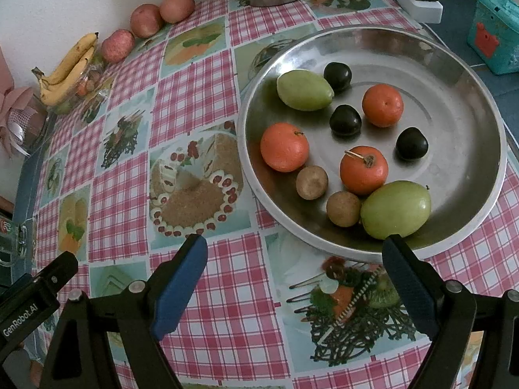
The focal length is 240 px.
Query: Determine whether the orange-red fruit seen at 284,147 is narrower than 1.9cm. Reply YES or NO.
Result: NO
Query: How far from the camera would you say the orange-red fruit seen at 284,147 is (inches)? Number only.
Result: 7.2
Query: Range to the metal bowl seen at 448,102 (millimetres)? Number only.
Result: 199
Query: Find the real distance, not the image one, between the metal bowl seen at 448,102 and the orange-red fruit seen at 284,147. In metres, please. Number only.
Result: 0.171
